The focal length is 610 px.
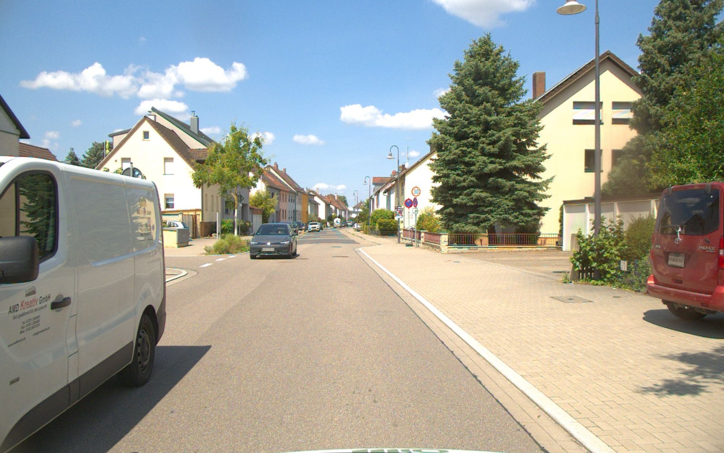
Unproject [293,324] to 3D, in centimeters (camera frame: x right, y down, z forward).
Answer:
(-115, 149, 938)

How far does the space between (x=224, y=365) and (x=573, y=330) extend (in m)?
4.85

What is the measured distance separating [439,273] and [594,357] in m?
11.4

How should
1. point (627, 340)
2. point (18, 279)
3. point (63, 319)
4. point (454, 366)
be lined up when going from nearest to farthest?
point (18, 279) < point (63, 319) < point (454, 366) < point (627, 340)

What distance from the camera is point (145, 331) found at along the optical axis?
5.74 metres

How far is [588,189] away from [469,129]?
10550 mm

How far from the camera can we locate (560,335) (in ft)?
26.9

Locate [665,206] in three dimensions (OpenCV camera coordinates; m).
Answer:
(4.30, -0.23, 8.79)

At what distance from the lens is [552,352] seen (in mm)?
7290

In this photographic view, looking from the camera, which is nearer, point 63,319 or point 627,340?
point 63,319

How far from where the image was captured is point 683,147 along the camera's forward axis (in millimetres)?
14001

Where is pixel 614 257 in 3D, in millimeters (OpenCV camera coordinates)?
(5608, 751, 13881)

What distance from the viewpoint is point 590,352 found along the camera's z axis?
23.5 feet

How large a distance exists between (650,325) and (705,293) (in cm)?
112

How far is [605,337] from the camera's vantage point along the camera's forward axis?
8005mm

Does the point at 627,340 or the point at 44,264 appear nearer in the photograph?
the point at 44,264

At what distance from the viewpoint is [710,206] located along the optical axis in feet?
25.7

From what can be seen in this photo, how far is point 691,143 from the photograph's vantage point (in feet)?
47.4

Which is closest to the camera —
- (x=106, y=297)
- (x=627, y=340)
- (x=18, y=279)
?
(x=18, y=279)

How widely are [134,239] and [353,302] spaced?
6879 millimetres

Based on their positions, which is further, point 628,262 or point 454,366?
point 628,262

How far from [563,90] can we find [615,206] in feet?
48.3

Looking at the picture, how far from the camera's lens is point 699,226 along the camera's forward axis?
786 cm
